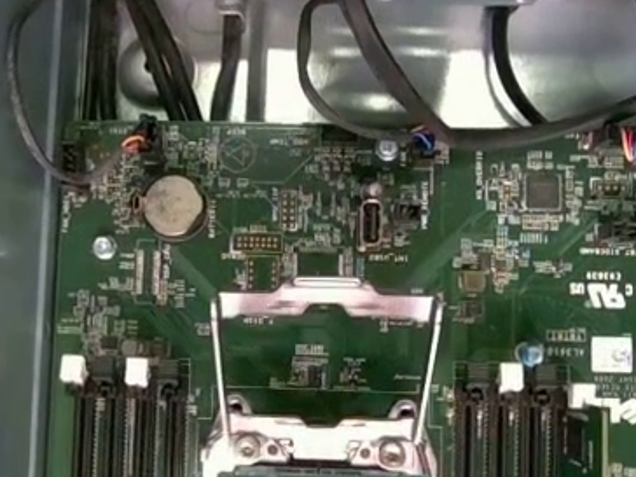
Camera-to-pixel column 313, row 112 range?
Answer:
About 25.1 centimeters.
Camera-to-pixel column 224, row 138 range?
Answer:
About 23.6 centimeters.
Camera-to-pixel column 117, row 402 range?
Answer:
About 22.0 centimeters.
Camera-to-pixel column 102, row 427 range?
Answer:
About 22.2 centimeters.
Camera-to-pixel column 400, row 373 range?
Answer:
About 22.7 centimeters.
